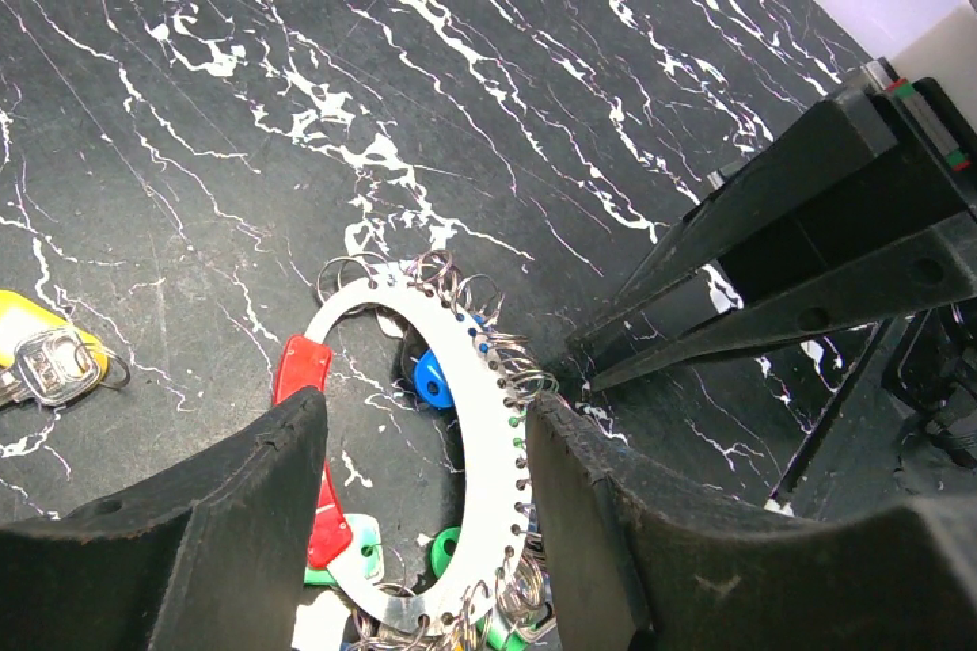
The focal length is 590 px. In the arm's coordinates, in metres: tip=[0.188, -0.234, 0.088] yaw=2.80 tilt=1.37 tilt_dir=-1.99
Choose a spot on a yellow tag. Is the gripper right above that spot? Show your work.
Yellow tag: at (2, 318)
Where the gripper would land: (354, 469)
Gap right in the picture ≈ -0.122 m
Gap up in the picture ≈ 0.038 m
Picture right, in the arm's axes = (cos(yaw), sin(yaw)) = (cos(2.80), sin(2.80)) = (-0.942, 0.335)
Picture up, in the arm's axes = (-sin(yaw), cos(yaw)) = (-0.335, -0.942)
Move = gap right × picture right + gap up × picture up = -0.122 × (-0.942, 0.335) + 0.038 × (-0.335, -0.942) = (0.102, -0.077) m
Target = tip + move = (0.188, -0.234) + (0.102, -0.077) = (0.290, -0.311) m
Length of the move = √(0.102² + (-0.077)²) = 0.128 m
Lined up (within 0.02 m)? 0.128 ≥ 0.02, so no
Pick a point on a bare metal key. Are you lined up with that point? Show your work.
Bare metal key: at (49, 376)
Where the gripper would land: (354, 469)
Gap right in the picture ≈ -0.103 m
Gap up in the picture ≈ 0.020 m
Picture right, in the arm's axes = (cos(yaw), sin(yaw)) = (cos(2.80), sin(2.80)) = (-0.942, 0.335)
Picture up, in the arm's axes = (-sin(yaw), cos(yaw)) = (-0.335, -0.942)
Move = gap right × picture right + gap up × picture up = -0.103 × (-0.942, 0.335) + 0.020 × (-0.335, -0.942) = (0.090, -0.053) m
Target = tip + move = (0.188, -0.234) + (0.090, -0.053) = (0.278, -0.287) m
Length of the move = √(0.090² + (-0.053)²) = 0.104 m
Lined up (within 0.02 m)? 0.104 ≥ 0.02, so no
